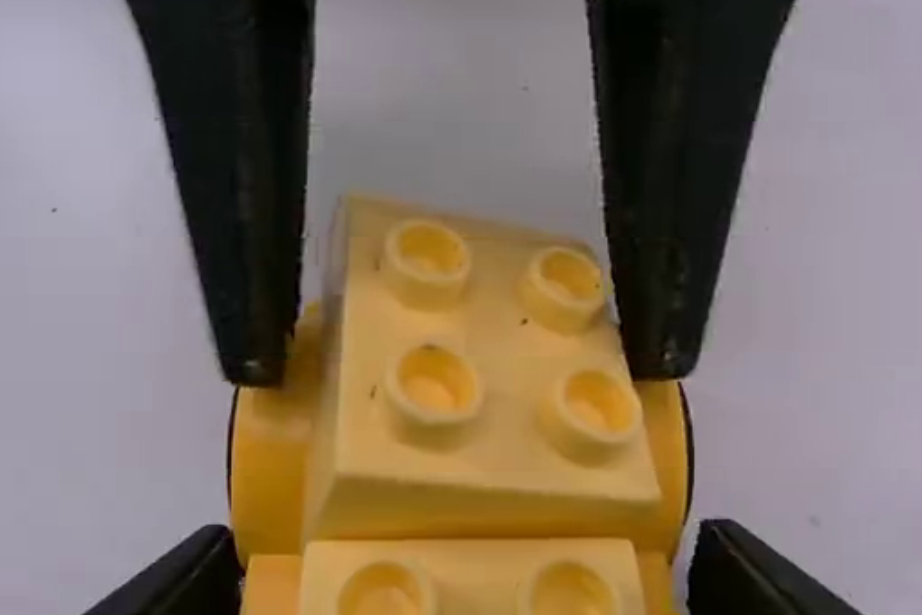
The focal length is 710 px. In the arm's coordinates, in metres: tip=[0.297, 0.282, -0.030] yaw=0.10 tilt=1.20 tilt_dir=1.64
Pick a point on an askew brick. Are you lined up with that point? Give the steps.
Askew brick: pixel (481, 377)
Spot straight below the gripper: (470, 563)
Error right in the picture ≈ -0.001 m
Error up in the picture ≈ 0.003 m
Picture right, in the arm's axes = (cos(yaw), sin(yaw)) = (cos(0.10), sin(0.10)) = (0.995, 0.100)
Picture up, in the arm's axes = (-sin(yaw), cos(yaw)) = (-0.100, 0.995)
Move = error right × picture right + error up × picture up = -0.001 × (0.995, 0.100) + 0.003 × (-0.100, 0.995) = (-0.001, 0.003) m
Target = tip + move = (0.297, 0.282) + (-0.001, 0.003) = (0.296, 0.285) m
Distance to move = √((-0.001)² + 0.003²) = 0.003 m
Lined up (within 0.02 m)? 0.003 < 0.02, so yes
